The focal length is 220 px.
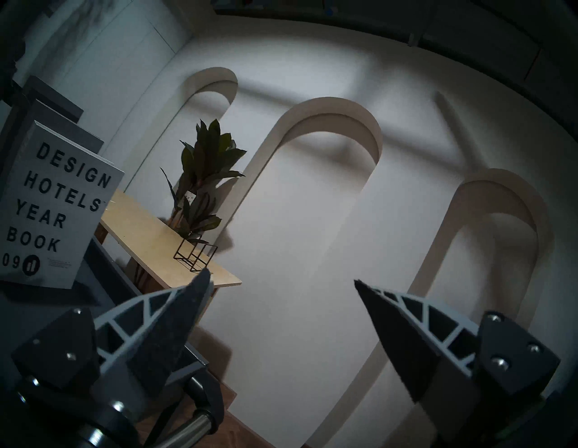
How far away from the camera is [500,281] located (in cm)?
115.2

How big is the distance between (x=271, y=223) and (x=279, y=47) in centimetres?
162.1

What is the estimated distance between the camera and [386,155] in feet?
4.434

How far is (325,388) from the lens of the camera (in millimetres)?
1113

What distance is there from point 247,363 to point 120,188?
2.047 meters

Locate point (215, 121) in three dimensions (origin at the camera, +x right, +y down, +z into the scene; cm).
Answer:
(-45.0, -64.7, 134.2)

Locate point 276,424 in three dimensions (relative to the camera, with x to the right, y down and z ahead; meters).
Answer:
(-0.058, 1.179, 1.124)

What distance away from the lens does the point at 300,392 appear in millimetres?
1141

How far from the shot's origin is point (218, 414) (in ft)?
0.713

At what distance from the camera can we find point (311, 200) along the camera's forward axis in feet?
5.232

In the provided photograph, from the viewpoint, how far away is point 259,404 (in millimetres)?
1177

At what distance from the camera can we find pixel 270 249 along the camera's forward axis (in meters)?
1.583

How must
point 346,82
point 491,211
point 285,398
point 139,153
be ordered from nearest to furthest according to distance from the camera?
point 285,398, point 491,211, point 346,82, point 139,153

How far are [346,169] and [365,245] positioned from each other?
0.618 meters

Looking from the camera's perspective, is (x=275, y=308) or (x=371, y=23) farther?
(x=371, y=23)

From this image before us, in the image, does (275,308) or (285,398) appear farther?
(275,308)

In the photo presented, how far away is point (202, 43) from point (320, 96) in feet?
5.494

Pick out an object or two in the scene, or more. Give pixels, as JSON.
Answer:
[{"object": "yearbook", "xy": [53, 207]}]
